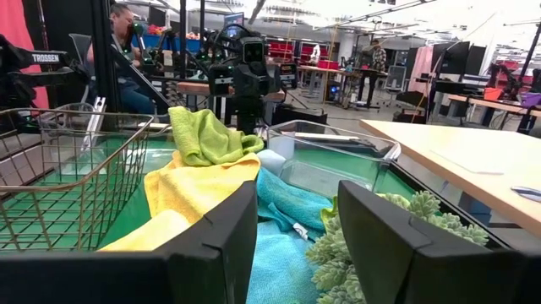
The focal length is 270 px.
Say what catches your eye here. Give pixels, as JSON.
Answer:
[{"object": "person", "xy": [126, 24]}]

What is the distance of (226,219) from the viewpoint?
0.071 meters

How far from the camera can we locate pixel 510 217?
0.506 m

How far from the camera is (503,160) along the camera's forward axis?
0.789 m

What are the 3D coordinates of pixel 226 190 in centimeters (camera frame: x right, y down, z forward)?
(-6.5, 5.7, 40.5)

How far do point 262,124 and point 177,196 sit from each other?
0.400 meters

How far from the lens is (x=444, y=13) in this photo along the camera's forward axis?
4508 mm

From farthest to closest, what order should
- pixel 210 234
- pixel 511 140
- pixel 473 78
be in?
pixel 473 78 > pixel 511 140 > pixel 210 234

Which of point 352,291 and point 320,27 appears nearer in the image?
point 352,291

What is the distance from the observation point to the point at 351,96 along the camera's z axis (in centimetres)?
507.0

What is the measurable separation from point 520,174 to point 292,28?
4771 millimetres

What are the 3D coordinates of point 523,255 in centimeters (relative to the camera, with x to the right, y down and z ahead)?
(3.4, 1.4, 3.6)

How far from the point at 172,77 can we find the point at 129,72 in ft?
5.324

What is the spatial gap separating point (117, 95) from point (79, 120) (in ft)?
0.359

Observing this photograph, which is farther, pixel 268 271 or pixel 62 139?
pixel 62 139

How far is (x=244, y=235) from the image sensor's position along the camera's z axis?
0.256ft

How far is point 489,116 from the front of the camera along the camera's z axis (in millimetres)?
3445

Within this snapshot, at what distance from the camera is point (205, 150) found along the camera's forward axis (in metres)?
0.495
